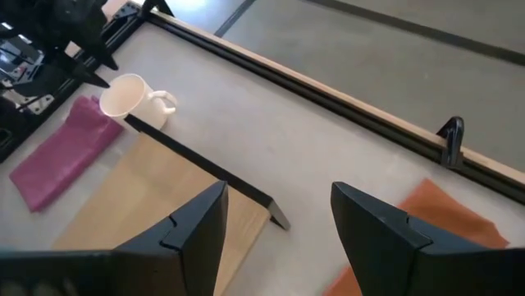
the handle at pixel (161, 94) fingertip range = 428 millimetres
left or right from the fingertips to the white mug = left
approach-axis distance from the jaw tips to the white mug = 351 millimetres
